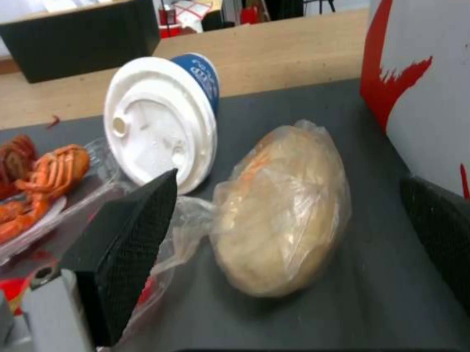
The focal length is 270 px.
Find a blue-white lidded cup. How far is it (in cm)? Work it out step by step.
Pixel: (165, 117)
Edges: (103, 120), (217, 124)
Span in pixels = √((217 - 103)² + (124 - 120)²) = 114 px
Real span ≈ 8.9 cm
Depth = focal length · real span / span in pixels = 270 · 8.9 / 114 = 21.1 cm
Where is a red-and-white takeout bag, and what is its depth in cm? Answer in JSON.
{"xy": [456, 78], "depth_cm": 13.4}
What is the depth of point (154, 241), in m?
0.098
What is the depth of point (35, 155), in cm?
27.9
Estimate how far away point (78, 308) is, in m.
0.063
